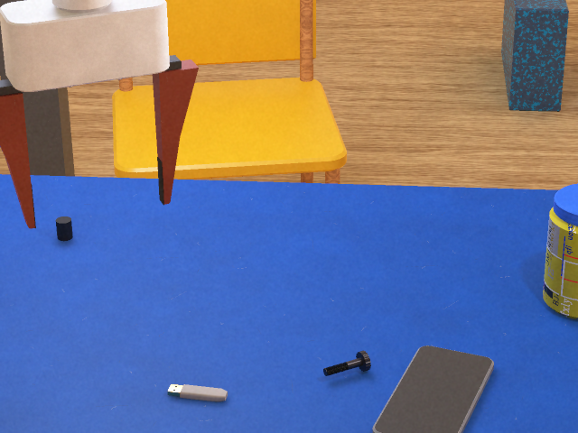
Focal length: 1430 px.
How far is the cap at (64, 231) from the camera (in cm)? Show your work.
Real span ≈ 2.6 cm
Edges: (63, 216), (65, 240)
Span in pixels = √((65 − 63)² + (240 − 216)²) = 24 px
Depth = focal length × real span ÷ span in pixels = 1430 × 2.6 ÷ 24 = 154.9 cm
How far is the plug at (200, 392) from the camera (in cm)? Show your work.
Real span ≈ 5.4 cm
Edges: (169, 389), (226, 396)
Span in pixels = √((226 − 169)² + (396 − 389)²) = 57 px
Depth = focal length × real span ÷ span in pixels = 1430 × 5.4 ÷ 57 = 135.5 cm
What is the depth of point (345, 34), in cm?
461.4
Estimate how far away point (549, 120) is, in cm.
398.3
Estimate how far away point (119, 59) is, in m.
0.962
